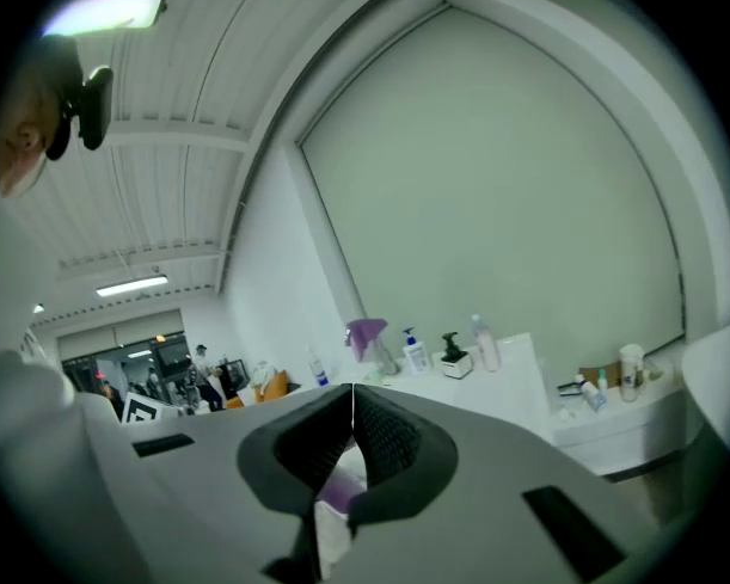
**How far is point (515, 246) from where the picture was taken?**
roughly 56.4cm

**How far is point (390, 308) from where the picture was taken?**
roughly 96.3cm

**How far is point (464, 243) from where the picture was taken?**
roughly 68.3cm

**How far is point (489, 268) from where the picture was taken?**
roughly 63.8cm

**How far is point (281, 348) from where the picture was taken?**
roughly 158.0cm

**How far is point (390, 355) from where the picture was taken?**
roughly 71.1cm

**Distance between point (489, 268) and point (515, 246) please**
roughly 13.0cm

